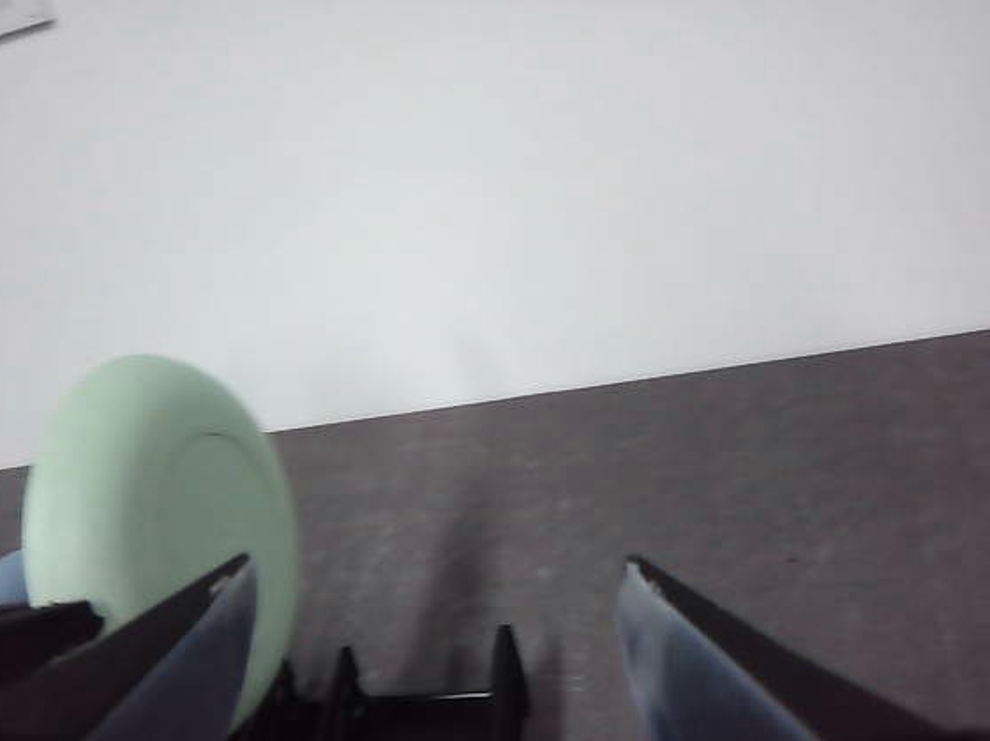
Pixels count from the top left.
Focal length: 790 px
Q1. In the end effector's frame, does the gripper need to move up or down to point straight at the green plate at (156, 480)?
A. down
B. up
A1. A

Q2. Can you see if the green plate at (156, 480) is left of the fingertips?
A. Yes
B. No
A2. A

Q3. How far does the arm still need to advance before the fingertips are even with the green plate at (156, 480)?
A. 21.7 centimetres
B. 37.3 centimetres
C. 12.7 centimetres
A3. A

